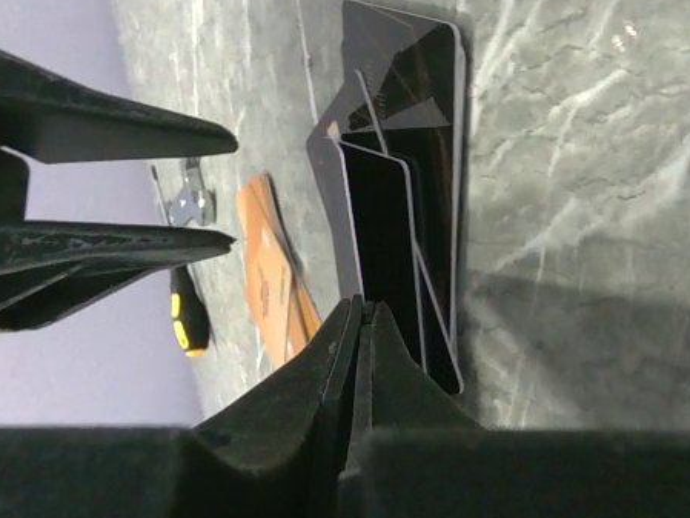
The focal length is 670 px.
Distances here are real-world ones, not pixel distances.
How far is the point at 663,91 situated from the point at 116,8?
626mm

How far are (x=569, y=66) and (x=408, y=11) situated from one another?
53 mm

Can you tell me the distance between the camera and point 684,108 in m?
0.09

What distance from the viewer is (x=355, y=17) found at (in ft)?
0.54

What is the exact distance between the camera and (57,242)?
0.610 ft

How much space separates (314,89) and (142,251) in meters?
0.07

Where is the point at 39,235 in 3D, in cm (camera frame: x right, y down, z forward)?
(-8.2, -0.6, 18.4)

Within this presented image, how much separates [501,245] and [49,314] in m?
0.15

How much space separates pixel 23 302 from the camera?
21.6 centimetres

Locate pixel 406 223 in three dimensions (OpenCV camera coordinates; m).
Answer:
(0.015, -0.009, 0.165)

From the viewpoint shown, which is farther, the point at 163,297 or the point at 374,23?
the point at 163,297

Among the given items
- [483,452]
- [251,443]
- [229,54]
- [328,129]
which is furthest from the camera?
[229,54]

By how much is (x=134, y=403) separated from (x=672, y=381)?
736mm

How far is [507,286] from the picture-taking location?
0.14m

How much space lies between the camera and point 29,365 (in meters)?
0.71

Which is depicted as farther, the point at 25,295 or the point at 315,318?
the point at 315,318

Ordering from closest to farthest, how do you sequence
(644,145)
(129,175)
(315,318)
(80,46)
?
(644,145) → (315,318) → (80,46) → (129,175)

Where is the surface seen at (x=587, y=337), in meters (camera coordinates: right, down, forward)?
(0.044, 0.014, 0.118)

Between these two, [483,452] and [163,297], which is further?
[163,297]

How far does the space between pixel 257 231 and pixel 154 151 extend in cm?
9.1

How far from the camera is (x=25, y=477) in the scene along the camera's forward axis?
3.3cm

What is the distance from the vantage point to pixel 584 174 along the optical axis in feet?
0.35

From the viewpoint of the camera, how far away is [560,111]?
0.11 metres
